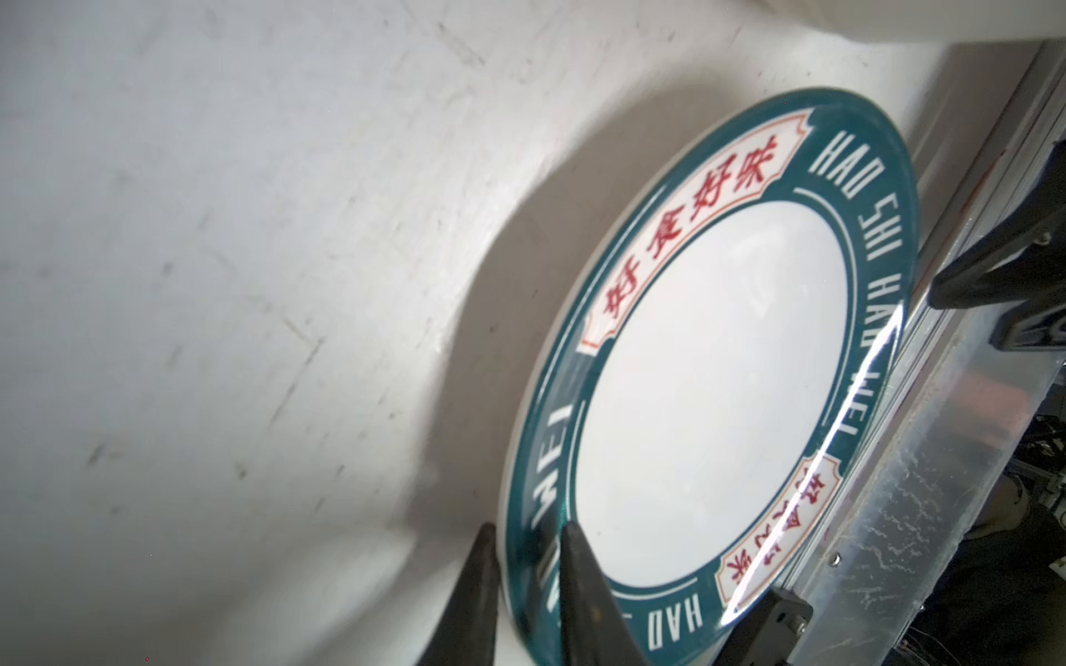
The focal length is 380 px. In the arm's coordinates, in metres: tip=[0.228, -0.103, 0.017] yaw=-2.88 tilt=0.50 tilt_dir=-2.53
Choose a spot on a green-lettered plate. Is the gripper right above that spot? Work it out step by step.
Green-lettered plate: at (709, 392)
Spot straight below the gripper: (527, 541)
Error right in the picture ≈ 0.068 m
Error up in the picture ≈ 0.021 m
Picture right, in the arm's axes = (cos(yaw), sin(yaw)) = (cos(-2.88), sin(-2.88)) = (-0.966, -0.259)
Picture up, in the arm's axes = (-sin(yaw), cos(yaw)) = (0.259, -0.966)
Move = error right × picture right + error up × picture up = 0.068 × (-0.966, -0.259) + 0.021 × (0.259, -0.966) = (-0.060, -0.038) m
New position = tip + move = (0.228, -0.103) + (-0.060, -0.038) = (0.168, -0.141) m
Length of the move = √((-0.060)² + (-0.038)²) = 0.071 m
Lined up (within 0.02 m)? 0.071 ≥ 0.02, so no
